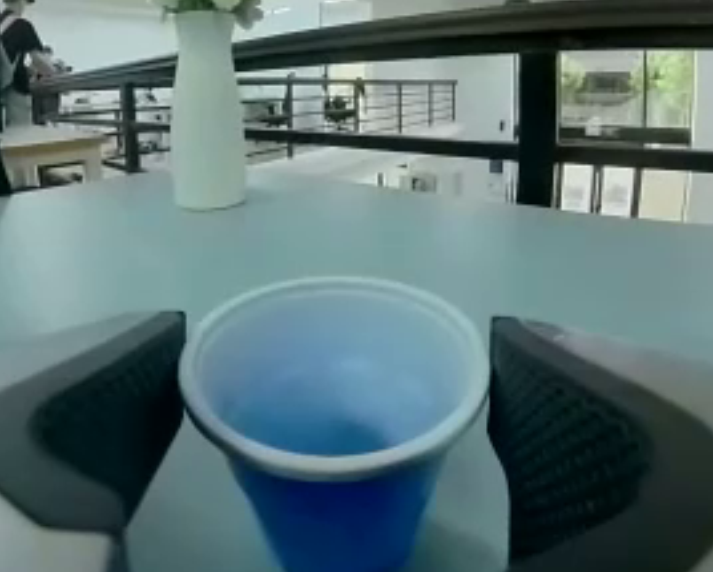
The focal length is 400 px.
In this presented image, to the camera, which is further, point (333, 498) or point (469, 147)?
point (469, 147)

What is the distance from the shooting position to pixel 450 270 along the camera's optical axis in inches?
13.17

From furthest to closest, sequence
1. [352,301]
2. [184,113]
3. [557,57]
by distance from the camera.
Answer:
[557,57] → [184,113] → [352,301]

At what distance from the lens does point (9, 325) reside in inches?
9.20

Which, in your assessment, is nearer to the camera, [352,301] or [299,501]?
[299,501]

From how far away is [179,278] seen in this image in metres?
0.316

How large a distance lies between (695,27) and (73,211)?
0.881 metres

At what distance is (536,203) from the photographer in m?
0.639

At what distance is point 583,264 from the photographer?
32.4 centimetres

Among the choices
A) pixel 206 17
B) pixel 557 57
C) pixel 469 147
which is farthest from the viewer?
pixel 469 147

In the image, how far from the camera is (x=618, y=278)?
0.976 feet

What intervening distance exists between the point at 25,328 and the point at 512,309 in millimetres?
322

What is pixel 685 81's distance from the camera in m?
4.463

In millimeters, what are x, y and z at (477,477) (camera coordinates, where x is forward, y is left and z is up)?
(166, -47, -79)

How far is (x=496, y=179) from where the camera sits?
6786 millimetres

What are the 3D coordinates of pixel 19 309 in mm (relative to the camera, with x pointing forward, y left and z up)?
(252, 239, -36)

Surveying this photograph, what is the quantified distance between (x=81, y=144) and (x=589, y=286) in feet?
4.625

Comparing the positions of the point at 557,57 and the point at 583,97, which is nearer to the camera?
the point at 557,57

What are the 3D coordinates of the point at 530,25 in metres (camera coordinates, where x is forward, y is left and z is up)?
(0.493, -0.275, 0.369)

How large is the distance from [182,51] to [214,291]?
1.004 ft

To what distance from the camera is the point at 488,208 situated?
1.552ft

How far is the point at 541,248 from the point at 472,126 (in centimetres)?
706.6

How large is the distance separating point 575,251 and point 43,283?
453 mm
